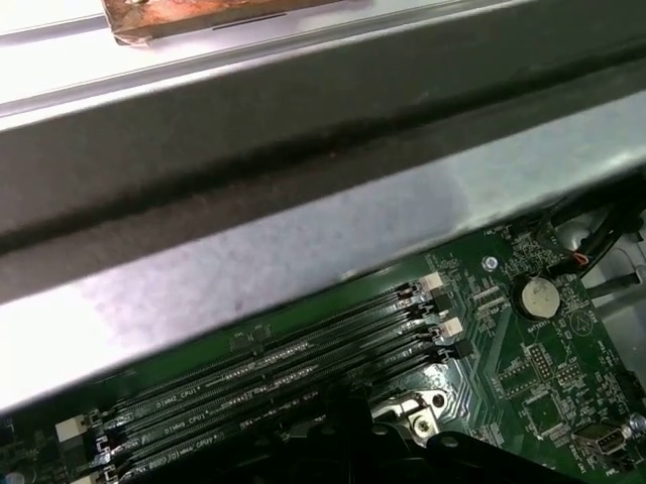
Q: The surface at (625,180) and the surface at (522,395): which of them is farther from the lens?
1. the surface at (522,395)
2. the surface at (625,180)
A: 2
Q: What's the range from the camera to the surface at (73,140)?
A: 0.03 metres.
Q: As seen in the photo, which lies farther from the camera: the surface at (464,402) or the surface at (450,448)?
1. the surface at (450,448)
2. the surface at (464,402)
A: 2
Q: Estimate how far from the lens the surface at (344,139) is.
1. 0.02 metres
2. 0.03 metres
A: 2
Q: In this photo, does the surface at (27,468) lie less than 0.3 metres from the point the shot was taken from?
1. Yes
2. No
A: 1
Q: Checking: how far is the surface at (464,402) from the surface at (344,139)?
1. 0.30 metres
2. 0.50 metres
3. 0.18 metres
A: 3
